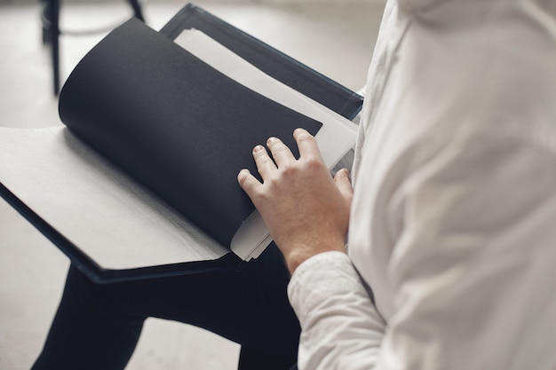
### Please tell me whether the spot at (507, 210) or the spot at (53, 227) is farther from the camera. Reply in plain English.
Comparing the spot at (53, 227) and the spot at (507, 210), the more distant object is the spot at (53, 227).

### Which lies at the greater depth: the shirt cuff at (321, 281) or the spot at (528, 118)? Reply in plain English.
Of the two, the shirt cuff at (321, 281) and the spot at (528, 118), the farther is the shirt cuff at (321, 281).

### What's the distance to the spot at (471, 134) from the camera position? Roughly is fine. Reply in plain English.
The depth of the spot at (471, 134) is 1166 mm.

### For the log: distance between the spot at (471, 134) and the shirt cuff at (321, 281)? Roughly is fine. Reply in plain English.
The shirt cuff at (321, 281) lies at a distance from the spot at (471, 134) of about 321 mm.

